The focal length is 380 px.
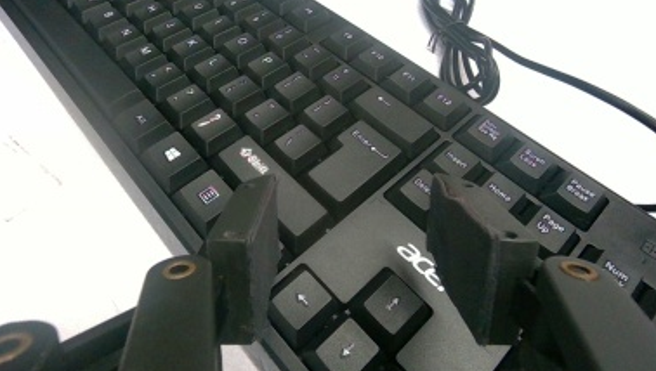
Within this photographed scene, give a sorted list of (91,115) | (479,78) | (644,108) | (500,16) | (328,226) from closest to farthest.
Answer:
(328,226)
(91,115)
(479,78)
(644,108)
(500,16)

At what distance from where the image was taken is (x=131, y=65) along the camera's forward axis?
0.165 meters

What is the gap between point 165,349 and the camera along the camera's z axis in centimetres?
5.1

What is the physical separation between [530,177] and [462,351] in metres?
0.068

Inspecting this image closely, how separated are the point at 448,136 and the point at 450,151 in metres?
0.012

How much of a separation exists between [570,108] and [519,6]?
0.096 metres

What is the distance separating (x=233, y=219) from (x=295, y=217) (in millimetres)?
49

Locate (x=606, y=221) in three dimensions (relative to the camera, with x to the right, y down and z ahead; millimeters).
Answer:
(97, 12, 133)

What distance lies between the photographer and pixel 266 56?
17.1 cm

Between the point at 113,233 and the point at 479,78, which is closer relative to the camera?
the point at 113,233

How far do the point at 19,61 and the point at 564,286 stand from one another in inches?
9.81

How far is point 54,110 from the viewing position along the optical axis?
17.2 cm

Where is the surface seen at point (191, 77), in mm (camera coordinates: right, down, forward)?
(-62, -49, 168)

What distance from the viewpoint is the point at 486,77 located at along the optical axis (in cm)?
17.3

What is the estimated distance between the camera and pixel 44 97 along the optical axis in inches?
6.93

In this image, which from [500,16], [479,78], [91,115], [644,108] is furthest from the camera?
[500,16]

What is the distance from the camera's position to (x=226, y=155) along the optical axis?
0.139m

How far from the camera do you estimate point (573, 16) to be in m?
0.246

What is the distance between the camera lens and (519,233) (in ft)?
0.233

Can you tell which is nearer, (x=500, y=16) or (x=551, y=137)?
(x=551, y=137)

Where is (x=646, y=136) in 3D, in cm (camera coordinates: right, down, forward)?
(15.6, -2.4, 18.7)

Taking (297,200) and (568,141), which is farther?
(568,141)
